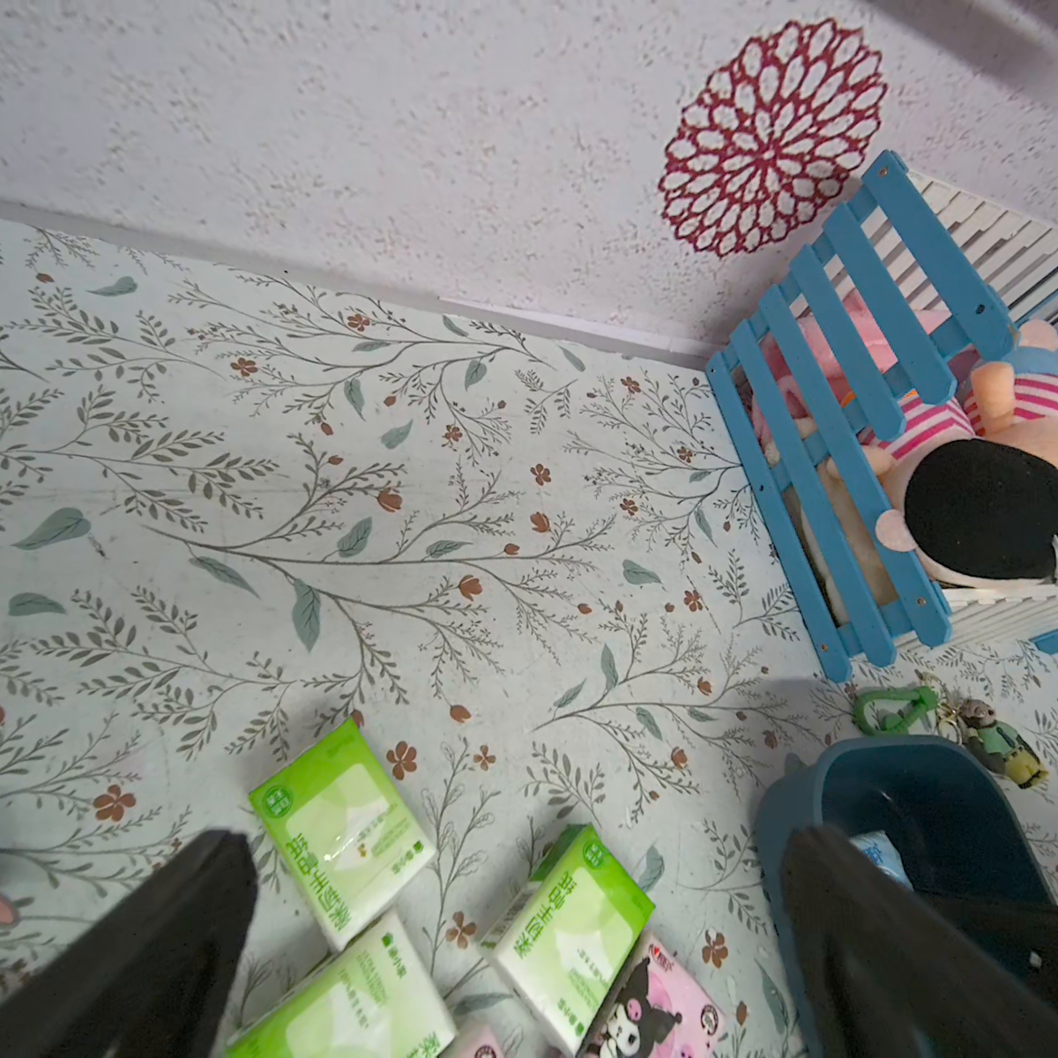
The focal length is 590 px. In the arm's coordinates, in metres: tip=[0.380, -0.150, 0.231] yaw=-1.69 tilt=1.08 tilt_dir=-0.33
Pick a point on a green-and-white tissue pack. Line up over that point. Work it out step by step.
Green-and-white tissue pack: pixel (348, 835)
Spot straight below the gripper: (358, 904)
Gap right in the picture ≈ -0.009 m
Gap up in the picture ≈ 0.025 m
Picture right, in the arm's axes = (cos(yaw), sin(yaw)) = (cos(-1.69), sin(-1.69)) = (-0.119, -0.993)
Picture up, in the arm's axes = (-sin(yaw), cos(yaw)) = (0.993, -0.119)
Move = gap right * picture right + gap up * picture up = -0.009 * (-0.119, -0.993) + 0.025 * (0.993, -0.119) = (0.026, 0.006) m
Goal = tip + move = (0.380, -0.150) + (0.026, 0.006) = (0.406, -0.144) m
Length of the move = sqrt(0.026^2 + 0.006^2) = 0.027 m
Lined up before moving (within 0.02 m)? 0.027 >= 0.02, so no
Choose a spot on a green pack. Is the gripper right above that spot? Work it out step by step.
Green pack: pixel (366, 1008)
Spot straight below the gripper: (358, 904)
Gap right in the picture ≈ 0.008 m
Gap up in the picture ≈ -0.035 m
Picture right, in the arm's axes = (cos(yaw), sin(yaw)) = (cos(-1.69), sin(-1.69)) = (-0.119, -0.993)
Picture up, in the arm's axes = (-sin(yaw), cos(yaw)) = (0.993, -0.119)
Move = gap right * picture right + gap up * picture up = 0.008 * (-0.119, -0.993) + (-0.035) * (0.993, -0.119) = (-0.036, -0.004) m
Goal = tip + move = (0.380, -0.150) + (-0.036, -0.004) = (0.344, -0.154) m
Length of the move = sqrt((-0.036)^2 + (-0.004)^2) = 0.036 m
Lined up (within 0.02 m)? 0.036 >= 0.02, so no
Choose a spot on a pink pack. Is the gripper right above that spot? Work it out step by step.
Pink pack: pixel (659, 1019)
Spot straight below the gripper: (358, 904)
Gap right in the picture ≈ 0.147 m
Gap up in the picture ≈ -0.043 m
Picture right, in the arm's axes = (cos(yaw), sin(yaw)) = (cos(-1.69), sin(-1.69)) = (-0.119, -0.993)
Picture up, in the arm's axes = (-sin(yaw), cos(yaw)) = (0.993, -0.119)
Move = gap right * picture right + gap up * picture up = 0.147 * (-0.119, -0.993) + (-0.043) * (0.993, -0.119) = (-0.060, -0.141) m
Goal = tip + move = (0.380, -0.150) + (-0.060, -0.141) = (0.320, -0.291) m
Length of the move = sqrt((-0.060)^2 + (-0.141)^2) = 0.153 m
Lined up (within 0.02 m)? 0.153 >= 0.02, so no
